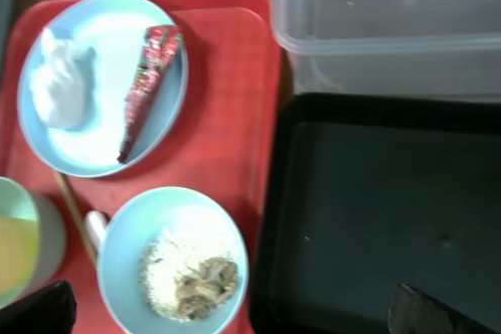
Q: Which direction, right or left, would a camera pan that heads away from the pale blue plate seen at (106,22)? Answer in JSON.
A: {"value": "right"}
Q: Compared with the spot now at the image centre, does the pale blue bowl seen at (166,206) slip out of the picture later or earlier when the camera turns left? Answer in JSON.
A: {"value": "later"}
